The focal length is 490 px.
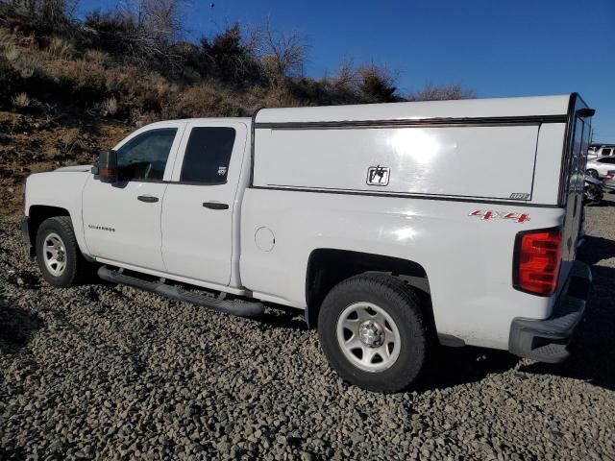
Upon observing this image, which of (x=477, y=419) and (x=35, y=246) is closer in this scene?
(x=477, y=419)

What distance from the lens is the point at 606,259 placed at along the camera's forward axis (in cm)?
838

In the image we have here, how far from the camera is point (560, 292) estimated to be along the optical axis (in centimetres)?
353

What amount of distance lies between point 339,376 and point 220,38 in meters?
24.7

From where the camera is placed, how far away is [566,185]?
9.99 feet

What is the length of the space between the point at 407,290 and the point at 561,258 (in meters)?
1.00

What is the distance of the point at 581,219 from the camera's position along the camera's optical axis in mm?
4559

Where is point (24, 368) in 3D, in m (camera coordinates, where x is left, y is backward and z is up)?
(2.10, -3.64, -1.02)

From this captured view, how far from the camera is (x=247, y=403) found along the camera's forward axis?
3.37 meters

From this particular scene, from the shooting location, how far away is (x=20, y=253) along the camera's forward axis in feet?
21.9

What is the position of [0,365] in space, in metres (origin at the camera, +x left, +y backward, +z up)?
(2.30, -3.66, -1.01)

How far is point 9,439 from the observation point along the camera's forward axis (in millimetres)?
2848

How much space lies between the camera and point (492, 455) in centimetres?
290

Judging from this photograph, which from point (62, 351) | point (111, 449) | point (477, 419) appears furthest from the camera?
point (62, 351)

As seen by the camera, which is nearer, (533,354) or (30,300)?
(533,354)

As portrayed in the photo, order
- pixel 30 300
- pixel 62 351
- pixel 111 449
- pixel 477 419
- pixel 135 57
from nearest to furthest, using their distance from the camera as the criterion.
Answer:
pixel 111 449 → pixel 477 419 → pixel 62 351 → pixel 30 300 → pixel 135 57

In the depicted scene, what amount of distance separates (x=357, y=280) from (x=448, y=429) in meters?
1.15

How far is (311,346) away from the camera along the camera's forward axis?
436cm

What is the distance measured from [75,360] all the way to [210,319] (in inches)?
52.7

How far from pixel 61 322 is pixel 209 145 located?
7.02 ft

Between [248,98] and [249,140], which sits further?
[248,98]

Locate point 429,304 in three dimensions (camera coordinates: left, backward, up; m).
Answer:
(-0.88, -3.53, -0.54)

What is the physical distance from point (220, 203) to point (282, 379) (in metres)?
1.54
